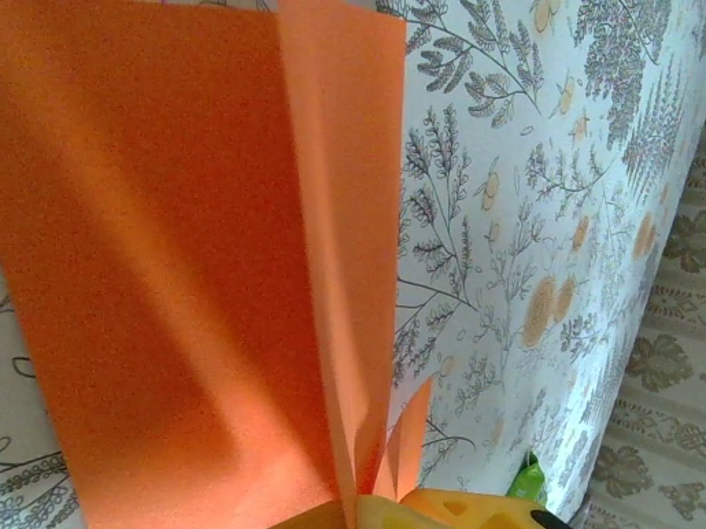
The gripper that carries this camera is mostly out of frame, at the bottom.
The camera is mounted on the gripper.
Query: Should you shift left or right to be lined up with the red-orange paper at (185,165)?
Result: Left
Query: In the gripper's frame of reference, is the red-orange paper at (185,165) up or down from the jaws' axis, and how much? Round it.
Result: Up by 0.06 m
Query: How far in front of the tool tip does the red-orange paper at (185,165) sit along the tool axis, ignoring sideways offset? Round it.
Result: 0.03 m
